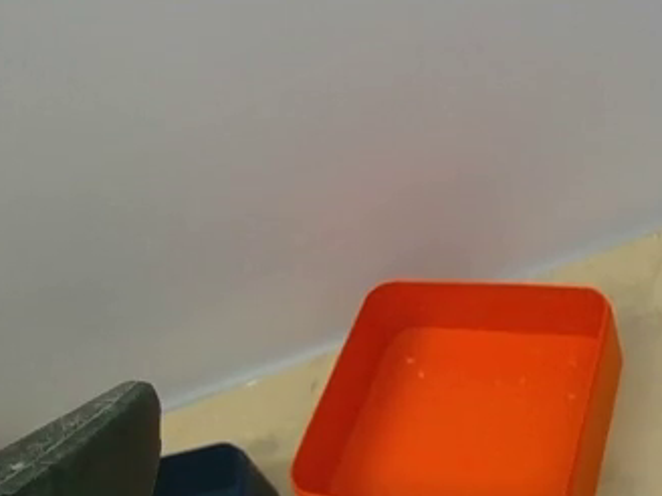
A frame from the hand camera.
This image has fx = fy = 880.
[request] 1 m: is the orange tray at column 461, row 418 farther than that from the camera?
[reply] no
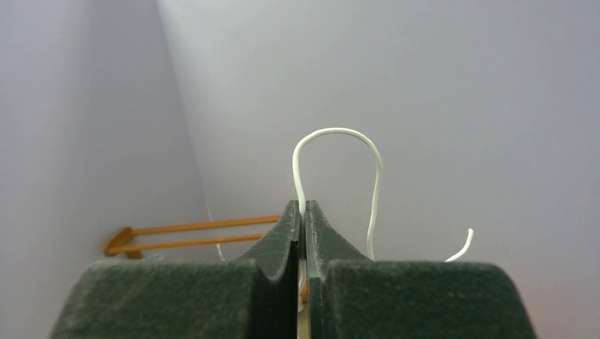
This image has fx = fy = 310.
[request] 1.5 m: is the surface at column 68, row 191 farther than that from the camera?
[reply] no
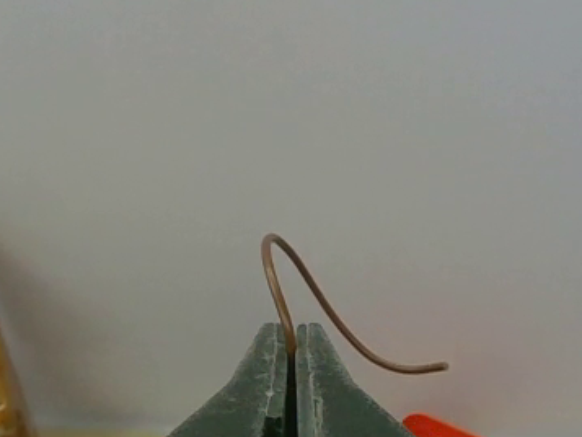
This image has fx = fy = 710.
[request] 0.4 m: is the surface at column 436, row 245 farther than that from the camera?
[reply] yes
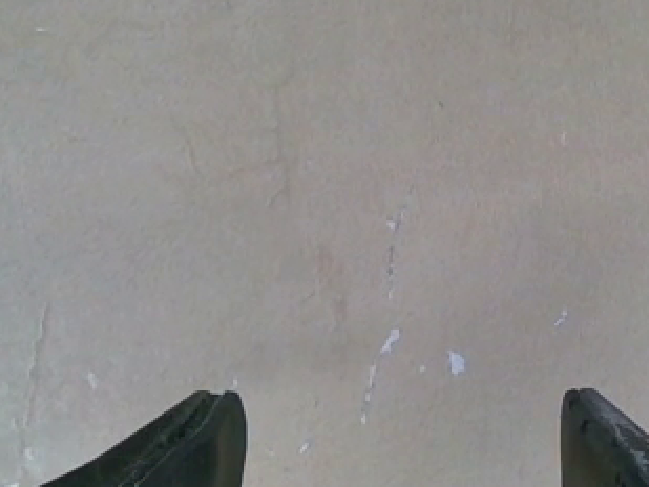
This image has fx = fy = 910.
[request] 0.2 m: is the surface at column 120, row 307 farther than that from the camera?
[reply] yes
